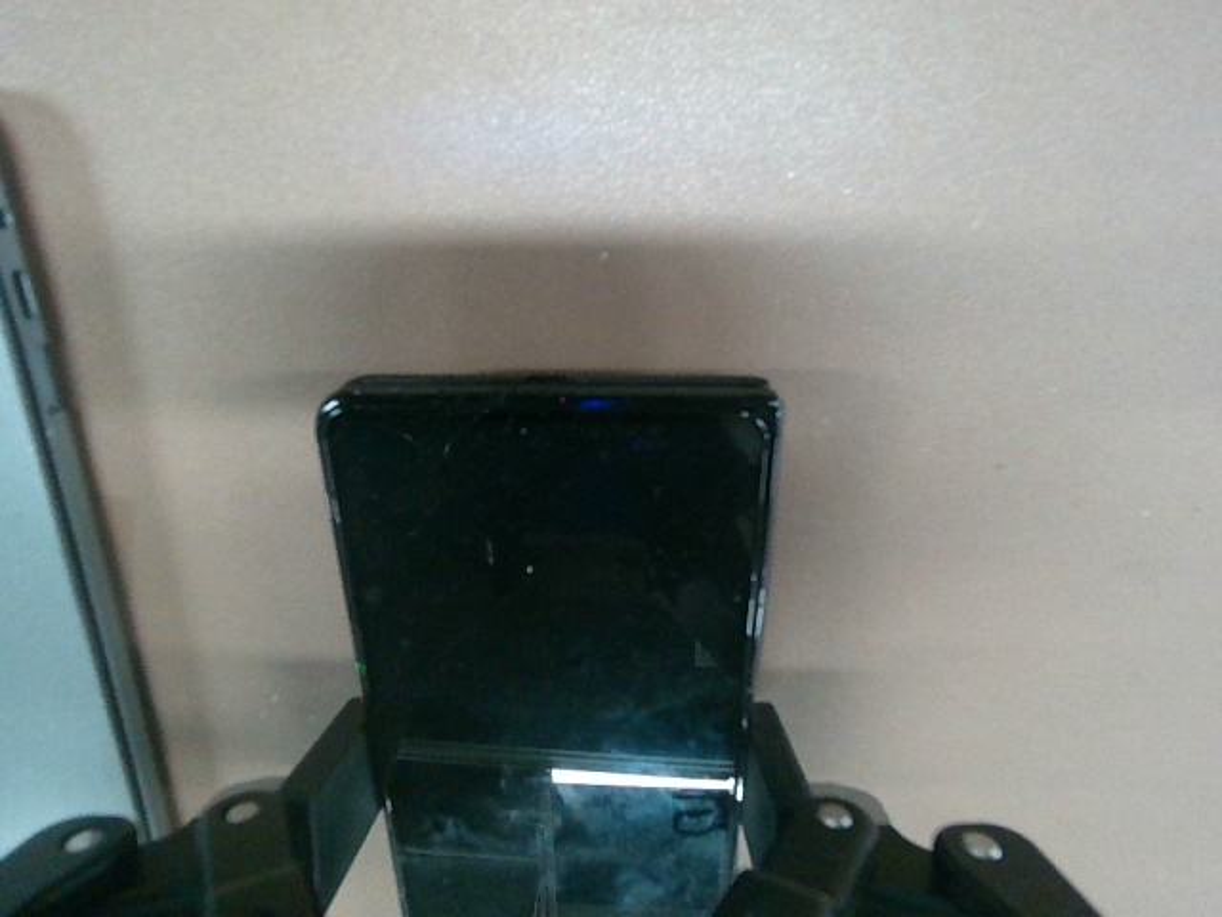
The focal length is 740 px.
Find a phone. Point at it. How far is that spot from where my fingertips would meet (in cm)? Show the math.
Where the fingertips would meet: pixel (567, 730), depth ≈ 16.4 cm
Phone: pixel (554, 535), depth ≈ 12.0 cm
Ahead = object depth − fingertip depth = 12.0 − 16.4 = -4.4 cm
Right of the fingertips ≈ 0.1 cm
Down from the fingertips ≈ -4.8 cm
Straight-line distance = √(ahead² + right² + down²) = √((-4.4)² + 0.1² + (-4.8)²) = 6.5 cm
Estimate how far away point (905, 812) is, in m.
0.162
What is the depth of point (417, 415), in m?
0.113
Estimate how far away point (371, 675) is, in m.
0.132
